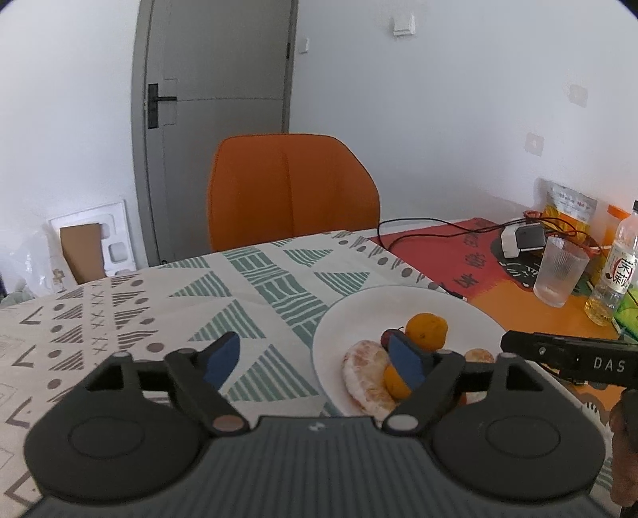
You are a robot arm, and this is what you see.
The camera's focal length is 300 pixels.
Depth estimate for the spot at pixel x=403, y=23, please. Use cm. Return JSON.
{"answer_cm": 75.9}
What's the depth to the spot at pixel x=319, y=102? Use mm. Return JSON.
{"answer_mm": 1303}
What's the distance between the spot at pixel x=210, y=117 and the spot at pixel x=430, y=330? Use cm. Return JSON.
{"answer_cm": 151.4}
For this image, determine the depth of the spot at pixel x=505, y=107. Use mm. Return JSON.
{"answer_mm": 613}
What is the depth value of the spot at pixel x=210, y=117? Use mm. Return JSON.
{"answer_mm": 1336}
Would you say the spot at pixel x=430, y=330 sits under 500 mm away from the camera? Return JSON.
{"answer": true}
